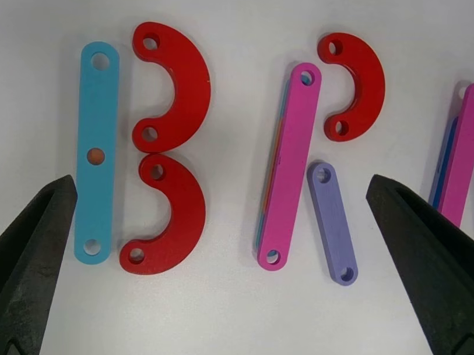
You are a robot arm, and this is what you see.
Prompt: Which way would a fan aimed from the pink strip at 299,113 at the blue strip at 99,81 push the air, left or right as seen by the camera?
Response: left

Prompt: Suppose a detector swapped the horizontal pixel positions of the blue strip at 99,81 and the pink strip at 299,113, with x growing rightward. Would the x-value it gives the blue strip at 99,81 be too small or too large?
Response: too large

